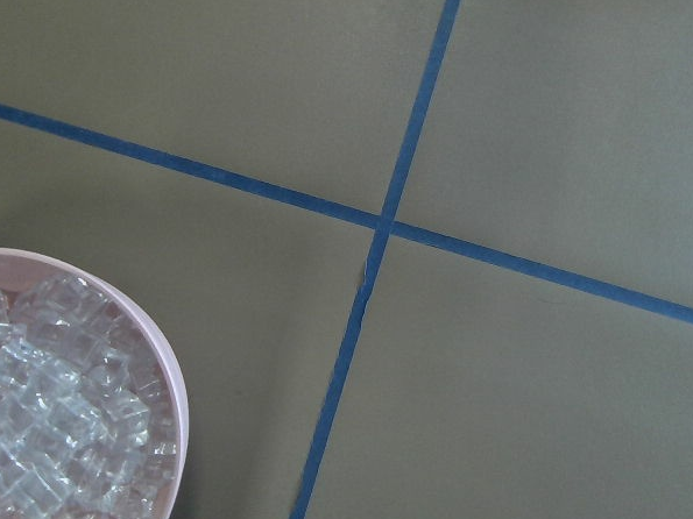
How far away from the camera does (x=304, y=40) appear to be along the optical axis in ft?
1.24

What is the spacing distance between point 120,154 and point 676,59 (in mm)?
395

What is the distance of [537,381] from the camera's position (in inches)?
14.63

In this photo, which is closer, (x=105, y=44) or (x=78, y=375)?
(x=78, y=375)

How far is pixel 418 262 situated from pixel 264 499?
194mm

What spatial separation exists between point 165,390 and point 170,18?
25.6 centimetres

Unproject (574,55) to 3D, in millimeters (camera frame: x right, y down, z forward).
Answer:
(160, -143, 376)

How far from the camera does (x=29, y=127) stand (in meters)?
0.38

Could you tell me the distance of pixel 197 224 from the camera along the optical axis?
14.76 inches

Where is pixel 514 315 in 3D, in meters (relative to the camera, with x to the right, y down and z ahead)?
(0.116, 0.039, 0.372)

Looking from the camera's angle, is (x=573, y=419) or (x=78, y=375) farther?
(x=573, y=419)

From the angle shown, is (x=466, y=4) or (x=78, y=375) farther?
(x=466, y=4)

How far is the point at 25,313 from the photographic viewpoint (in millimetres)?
330

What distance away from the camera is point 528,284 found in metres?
0.37

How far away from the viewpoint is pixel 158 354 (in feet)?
0.91

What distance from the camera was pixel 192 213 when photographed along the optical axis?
0.38 m

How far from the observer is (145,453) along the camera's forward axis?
0.31 meters

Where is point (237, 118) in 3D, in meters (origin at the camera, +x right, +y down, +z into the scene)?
(-0.077, -0.099, 0.376)

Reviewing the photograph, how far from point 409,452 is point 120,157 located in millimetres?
287

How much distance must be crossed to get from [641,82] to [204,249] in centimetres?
32.7

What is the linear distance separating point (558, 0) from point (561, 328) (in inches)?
9.07
